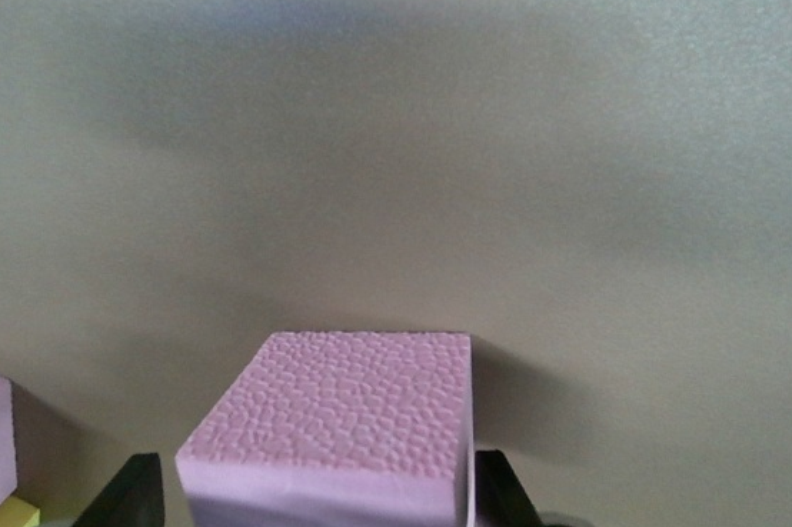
### Suppose the image is mirrored so that its left and right trade places. Is the yellow block seen at (x=15, y=516) then on the left or right side?
right

### Which direction, left or right, would a camera pan that heads toward the yellow block seen at (x=15, y=516)?
left

